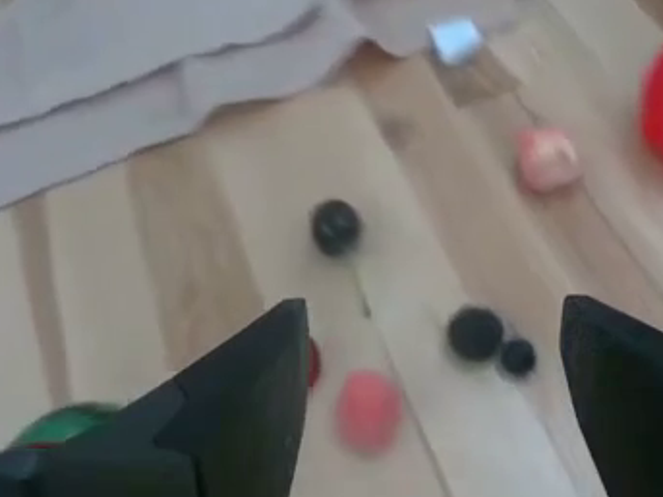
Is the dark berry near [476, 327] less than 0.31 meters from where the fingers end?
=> yes
